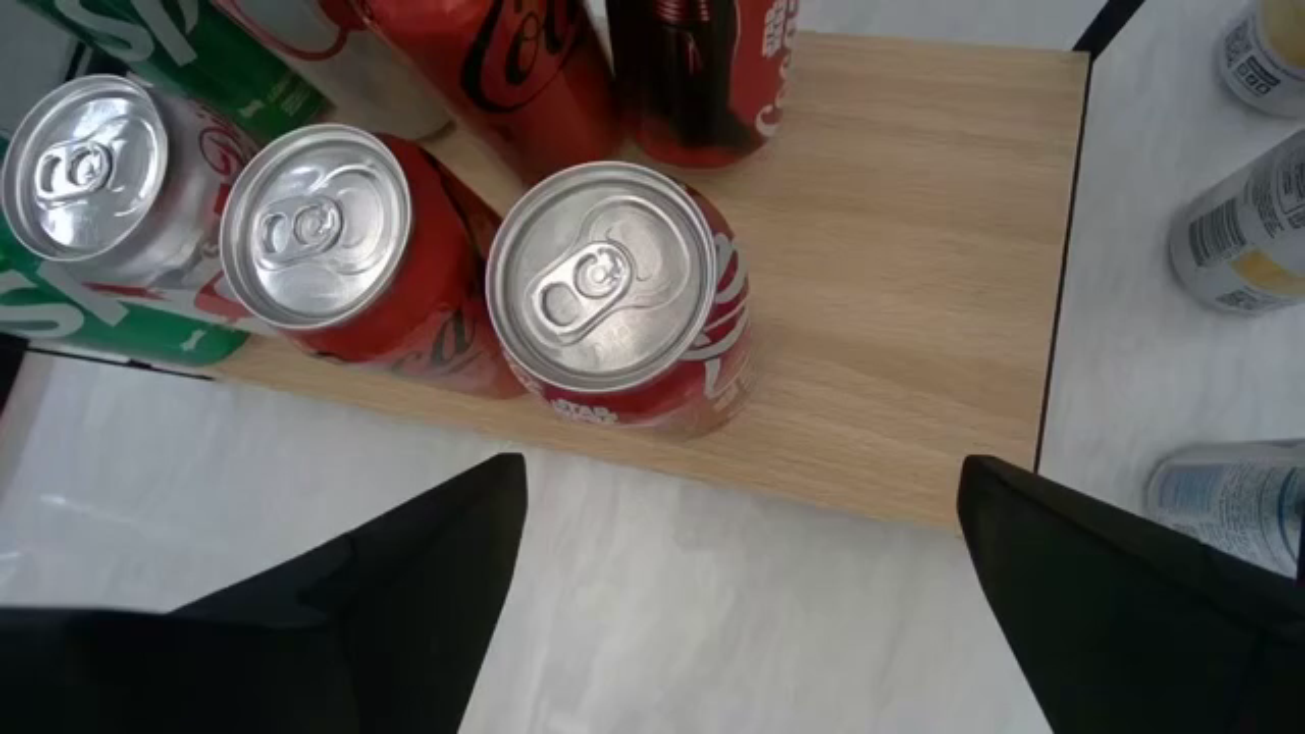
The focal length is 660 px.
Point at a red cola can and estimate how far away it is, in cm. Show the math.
Location: (355, 225)
Edges: (358, 364), (411, 144)
Size in pixels = sqrt((411 - 358)**2 + (364 - 144)**2) = 226 px
True size ~ 5.9 cm
Depth = focal length * true size / size in pixels = 660 * 5.9 / 226 = 17.2 cm
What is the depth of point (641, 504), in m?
0.31
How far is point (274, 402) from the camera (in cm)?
34.6
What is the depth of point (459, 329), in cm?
18.9
